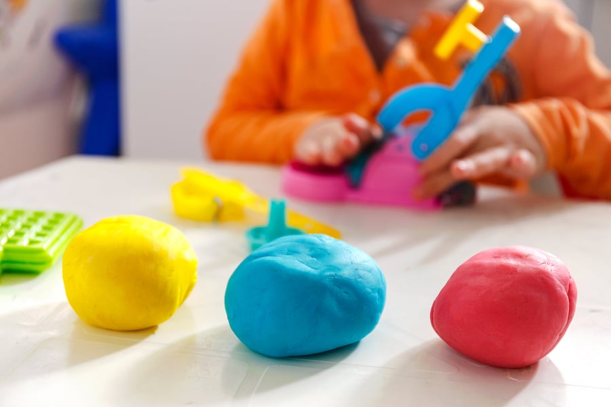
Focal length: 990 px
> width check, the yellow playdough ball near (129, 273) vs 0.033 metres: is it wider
yes
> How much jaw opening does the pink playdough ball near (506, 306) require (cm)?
5.3 centimetres
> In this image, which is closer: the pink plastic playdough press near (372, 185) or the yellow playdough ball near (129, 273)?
the yellow playdough ball
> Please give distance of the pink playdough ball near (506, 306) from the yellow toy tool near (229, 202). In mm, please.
227 millimetres
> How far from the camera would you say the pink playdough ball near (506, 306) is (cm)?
42.4 centimetres
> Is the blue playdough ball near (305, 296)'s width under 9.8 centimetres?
yes
